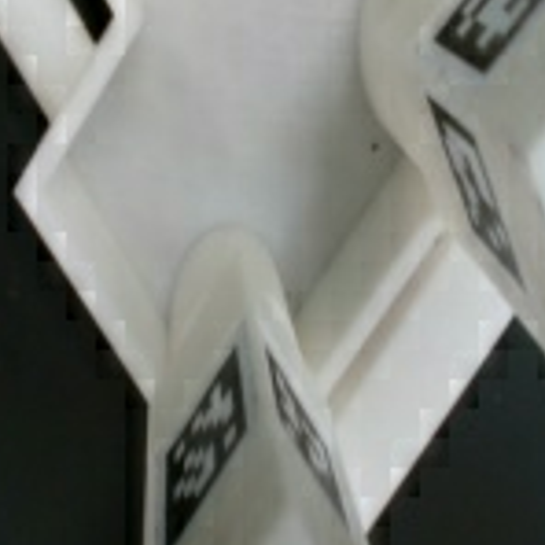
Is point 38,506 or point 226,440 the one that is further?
point 38,506

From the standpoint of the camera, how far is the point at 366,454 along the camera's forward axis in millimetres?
152

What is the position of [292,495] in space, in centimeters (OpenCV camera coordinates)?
(0.3, 1.8, 8.3)

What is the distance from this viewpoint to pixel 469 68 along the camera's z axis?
3.91 inches

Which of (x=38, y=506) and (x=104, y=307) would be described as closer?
(x=104, y=307)

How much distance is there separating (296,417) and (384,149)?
0.228 feet

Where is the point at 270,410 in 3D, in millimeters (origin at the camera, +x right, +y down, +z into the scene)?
(0, 13, 98)

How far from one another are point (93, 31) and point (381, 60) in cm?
7.1

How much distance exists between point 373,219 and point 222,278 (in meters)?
0.05

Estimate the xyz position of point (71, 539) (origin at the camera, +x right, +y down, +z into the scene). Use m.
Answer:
(-0.061, 0.046, 0.174)

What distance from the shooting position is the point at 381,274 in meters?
0.15

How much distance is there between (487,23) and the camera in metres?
0.10

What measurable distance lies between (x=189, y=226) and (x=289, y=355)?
0.04 m

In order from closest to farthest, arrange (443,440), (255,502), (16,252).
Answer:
1. (255,502)
2. (16,252)
3. (443,440)

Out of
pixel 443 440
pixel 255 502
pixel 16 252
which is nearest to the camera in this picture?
pixel 255 502

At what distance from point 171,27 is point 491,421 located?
0.12 meters

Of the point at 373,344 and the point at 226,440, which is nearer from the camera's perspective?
the point at 226,440

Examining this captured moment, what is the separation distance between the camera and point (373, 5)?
5.72 inches

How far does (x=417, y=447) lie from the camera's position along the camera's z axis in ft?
0.50

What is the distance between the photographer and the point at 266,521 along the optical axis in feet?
0.27

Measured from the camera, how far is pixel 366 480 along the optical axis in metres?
0.15

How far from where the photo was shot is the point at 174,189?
6.23 inches

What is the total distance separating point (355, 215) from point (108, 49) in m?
0.07
